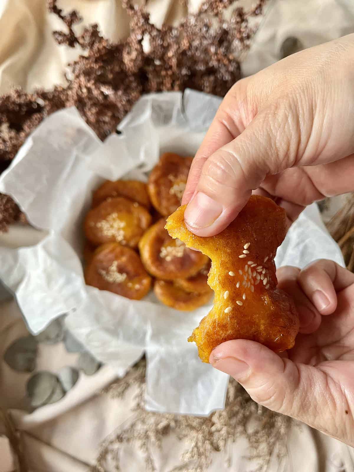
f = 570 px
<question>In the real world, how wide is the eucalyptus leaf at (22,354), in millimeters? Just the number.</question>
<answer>28</answer>
